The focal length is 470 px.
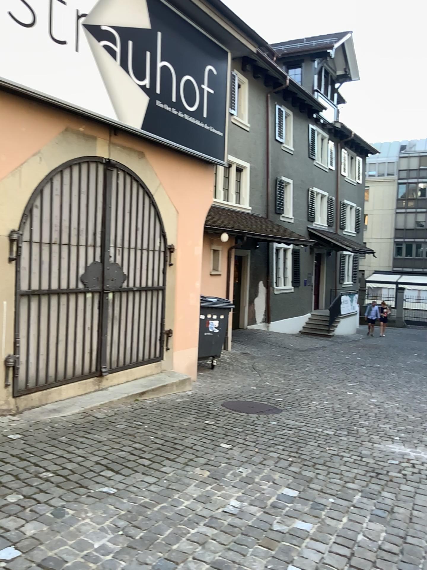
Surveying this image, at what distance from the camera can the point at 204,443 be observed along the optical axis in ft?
13.4

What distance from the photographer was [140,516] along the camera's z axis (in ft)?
8.89

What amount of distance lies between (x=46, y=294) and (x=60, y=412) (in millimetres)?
1180

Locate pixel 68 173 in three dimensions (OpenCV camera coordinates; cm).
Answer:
(-151, -110, 498)

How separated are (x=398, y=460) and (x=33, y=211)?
4.04 metres

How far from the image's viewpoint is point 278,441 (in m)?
4.35

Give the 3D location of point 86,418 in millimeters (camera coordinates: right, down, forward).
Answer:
(-1188, 1318, 4465)

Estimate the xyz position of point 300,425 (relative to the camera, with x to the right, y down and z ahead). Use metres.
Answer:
(0.90, 1.51, 4.89)

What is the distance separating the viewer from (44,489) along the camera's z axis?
9.57 ft

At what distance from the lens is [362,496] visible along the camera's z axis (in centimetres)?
328

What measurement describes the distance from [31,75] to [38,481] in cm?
338

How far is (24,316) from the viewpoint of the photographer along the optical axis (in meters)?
4.64

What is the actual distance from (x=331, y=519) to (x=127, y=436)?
1.87 m

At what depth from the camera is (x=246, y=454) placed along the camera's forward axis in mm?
3932

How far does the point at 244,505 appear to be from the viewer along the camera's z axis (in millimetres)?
2973

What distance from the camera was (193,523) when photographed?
8.82 ft
